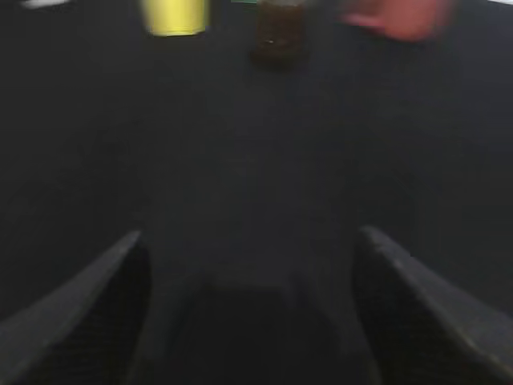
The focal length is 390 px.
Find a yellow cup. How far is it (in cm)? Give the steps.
Pixel: (174, 15)
Opposite edges: (143, 18), (207, 18)
Span in pixels = 207 - 143 = 64 px
Real span ≈ 7.2 cm
Depth = focal length · real span / span in pixels = 390 · 7.2 / 64 = 43.9 cm
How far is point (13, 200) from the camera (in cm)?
30.1
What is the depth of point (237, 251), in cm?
27.7
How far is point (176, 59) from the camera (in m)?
0.405
